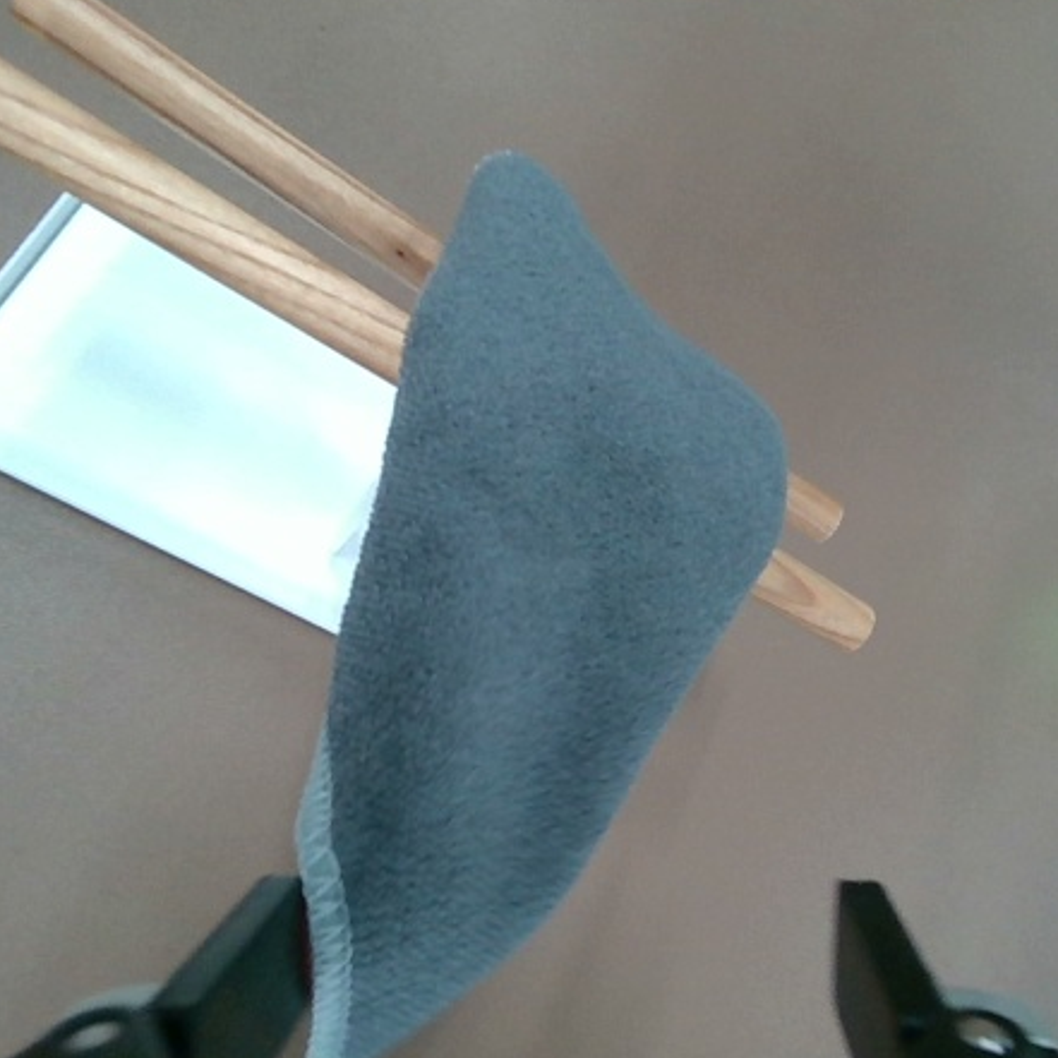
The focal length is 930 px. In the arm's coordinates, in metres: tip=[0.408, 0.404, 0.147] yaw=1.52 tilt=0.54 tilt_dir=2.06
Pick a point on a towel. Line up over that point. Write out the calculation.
Towel: at (576, 509)
Going straight down, the gripper lands at: (543, 887)
Offset right in the picture ~ 0.004 m
Offset up in the picture ~ 0.073 m
Picture right, in the arm's axes = (cos(yaw), sin(yaw)) = (cos(1.52), sin(1.52)) = (0.051, 0.999)
Picture up, in the arm's axes = (-sin(yaw), cos(yaw)) = (-0.999, 0.051)
Move = offset right * picture right + offset up * picture up = 0.004 * (0.051, 0.999) + 0.073 * (-0.999, 0.051) = (-0.073, 0.008) m
Target = tip + move = (0.408, 0.404) + (-0.073, 0.008) = (0.335, 0.412) m
Distance to move = sqrt((-0.073)**2 + 0.008**2) = 0.073 m
Lined up before moving (within 0.02 m)? 0.073 >= 0.02, so no
